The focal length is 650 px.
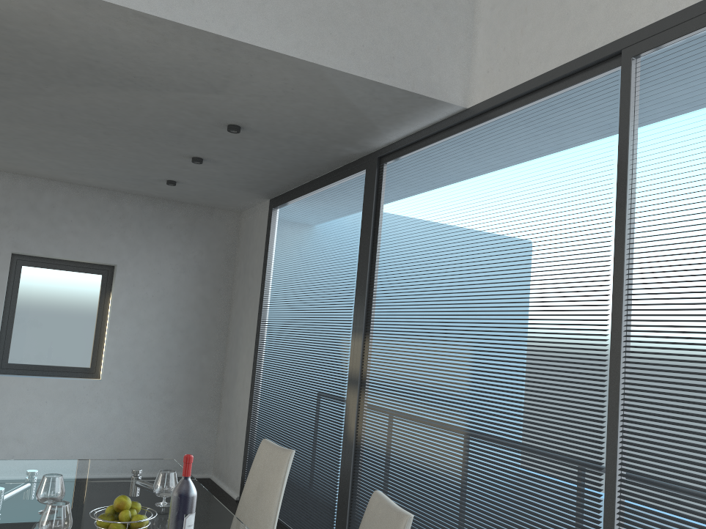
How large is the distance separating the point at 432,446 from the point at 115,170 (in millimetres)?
3625

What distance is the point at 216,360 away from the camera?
6.60 m

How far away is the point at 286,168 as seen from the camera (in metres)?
4.86

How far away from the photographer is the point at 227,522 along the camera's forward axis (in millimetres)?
2458

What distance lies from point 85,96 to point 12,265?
2986mm

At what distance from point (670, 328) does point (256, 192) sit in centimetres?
419

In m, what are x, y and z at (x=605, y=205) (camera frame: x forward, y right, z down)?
(2.50, 0.97, -0.23)

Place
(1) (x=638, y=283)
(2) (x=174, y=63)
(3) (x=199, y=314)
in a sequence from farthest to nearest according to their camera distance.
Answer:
(3) (x=199, y=314), (2) (x=174, y=63), (1) (x=638, y=283)

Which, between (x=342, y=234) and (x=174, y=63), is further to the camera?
(x=342, y=234)

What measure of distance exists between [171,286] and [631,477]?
16.7ft

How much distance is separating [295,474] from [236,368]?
1.76m

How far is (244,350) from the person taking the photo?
611cm

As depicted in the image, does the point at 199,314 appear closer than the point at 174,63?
No

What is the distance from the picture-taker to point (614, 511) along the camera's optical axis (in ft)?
7.36

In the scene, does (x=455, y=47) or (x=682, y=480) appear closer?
(x=682, y=480)

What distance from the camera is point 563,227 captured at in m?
2.68

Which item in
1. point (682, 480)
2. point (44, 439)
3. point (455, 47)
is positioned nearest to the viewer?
point (682, 480)

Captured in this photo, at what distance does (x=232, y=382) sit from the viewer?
6.32 metres

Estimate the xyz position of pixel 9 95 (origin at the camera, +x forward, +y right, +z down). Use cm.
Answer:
(379, -199, -98)

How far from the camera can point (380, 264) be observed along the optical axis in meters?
3.97

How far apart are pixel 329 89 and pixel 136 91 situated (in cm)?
109

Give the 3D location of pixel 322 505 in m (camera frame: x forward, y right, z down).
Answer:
(4.25, -0.20, 1.58)

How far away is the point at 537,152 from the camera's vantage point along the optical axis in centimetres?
288
